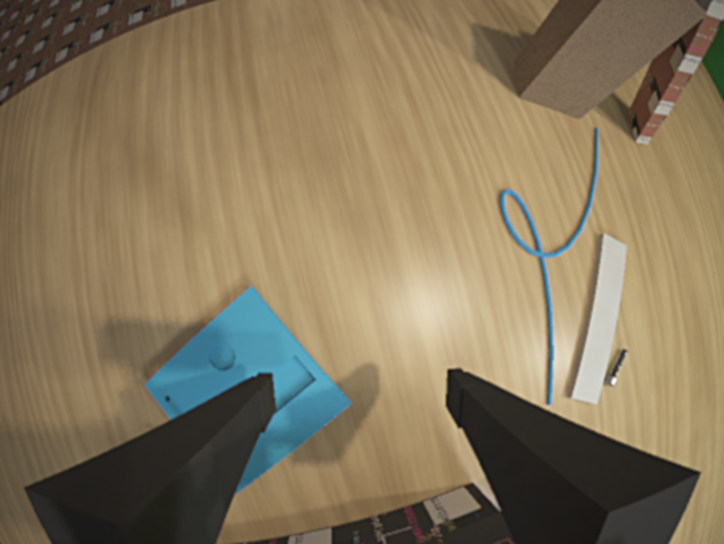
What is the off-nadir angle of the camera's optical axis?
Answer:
9 degrees.
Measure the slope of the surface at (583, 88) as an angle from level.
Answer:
90 degrees.
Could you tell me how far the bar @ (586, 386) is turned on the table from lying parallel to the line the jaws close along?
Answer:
72 degrees.
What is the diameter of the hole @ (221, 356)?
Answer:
0.02 metres.
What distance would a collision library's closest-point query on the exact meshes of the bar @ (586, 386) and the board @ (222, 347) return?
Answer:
0.18 metres.
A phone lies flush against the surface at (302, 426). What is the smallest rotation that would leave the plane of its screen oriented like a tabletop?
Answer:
0 degrees.
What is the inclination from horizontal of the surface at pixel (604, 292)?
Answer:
2 degrees.
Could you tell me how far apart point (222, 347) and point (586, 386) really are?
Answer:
0.28 metres.
